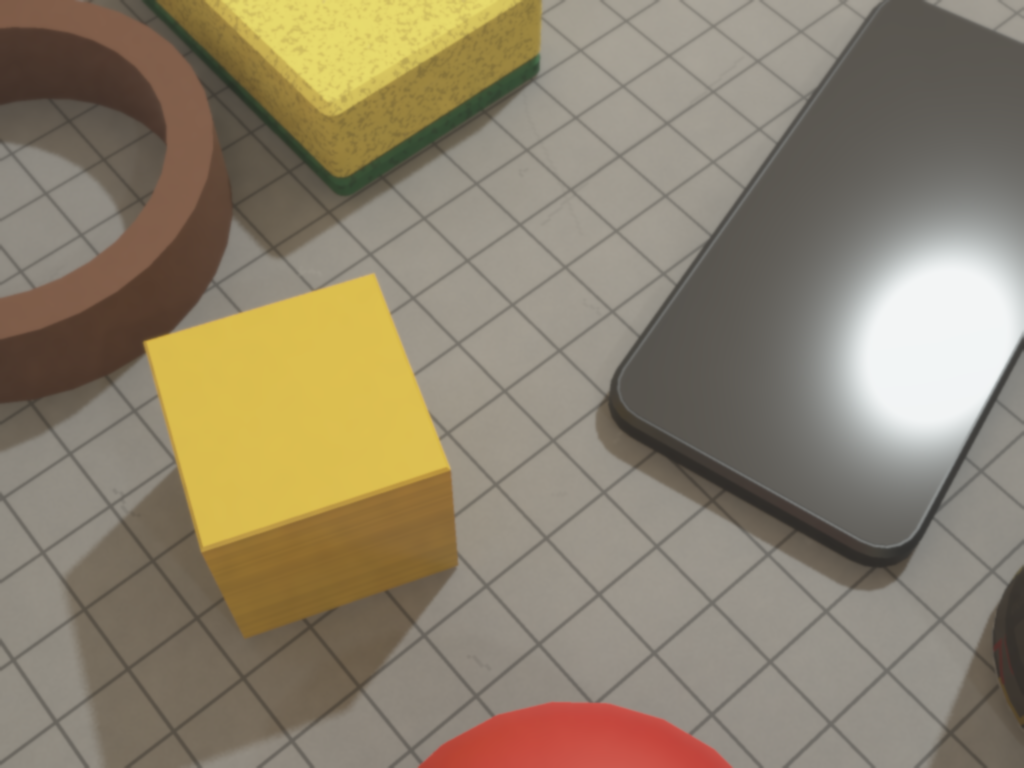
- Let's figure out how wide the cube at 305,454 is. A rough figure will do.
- about 4 cm
